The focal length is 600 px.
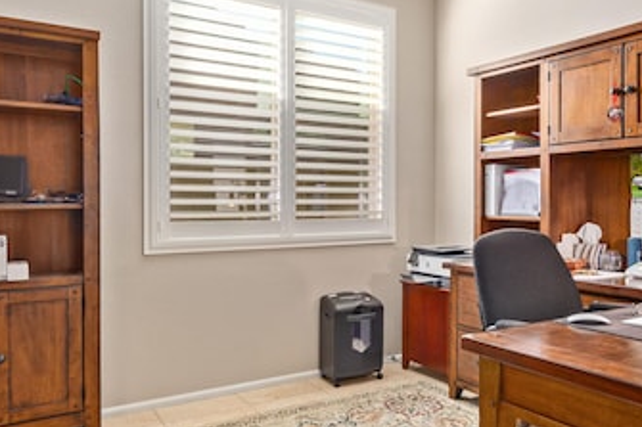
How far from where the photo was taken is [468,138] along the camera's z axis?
423 cm

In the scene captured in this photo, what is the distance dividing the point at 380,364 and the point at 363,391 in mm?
300

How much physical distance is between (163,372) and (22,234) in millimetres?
1075

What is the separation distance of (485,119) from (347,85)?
100 centimetres

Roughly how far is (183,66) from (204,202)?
2.64ft

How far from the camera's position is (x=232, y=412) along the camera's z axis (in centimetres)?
347

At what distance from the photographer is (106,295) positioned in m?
3.46

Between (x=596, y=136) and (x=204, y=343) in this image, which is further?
(x=204, y=343)

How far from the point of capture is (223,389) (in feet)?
12.3

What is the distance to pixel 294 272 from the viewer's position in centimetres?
399

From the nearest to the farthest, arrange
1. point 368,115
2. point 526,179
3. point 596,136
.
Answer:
point 596,136, point 526,179, point 368,115

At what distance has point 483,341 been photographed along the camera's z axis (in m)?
1.60

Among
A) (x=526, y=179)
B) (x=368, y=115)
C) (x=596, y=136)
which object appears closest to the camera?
(x=596, y=136)

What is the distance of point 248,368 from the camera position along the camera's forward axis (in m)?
3.84

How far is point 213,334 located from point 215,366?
0.20 meters

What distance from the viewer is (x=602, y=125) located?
9.60 ft

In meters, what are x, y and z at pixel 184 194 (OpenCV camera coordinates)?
(-0.78, -0.12, 3.65)

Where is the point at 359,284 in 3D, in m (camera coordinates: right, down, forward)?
(0.29, 0.50, 4.24)

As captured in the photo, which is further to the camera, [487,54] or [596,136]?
[487,54]

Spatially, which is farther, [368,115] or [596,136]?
[368,115]

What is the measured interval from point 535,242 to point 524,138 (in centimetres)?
116

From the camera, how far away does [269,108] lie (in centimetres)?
387

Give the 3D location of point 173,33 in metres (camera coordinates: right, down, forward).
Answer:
(-0.84, -1.05, 3.58)
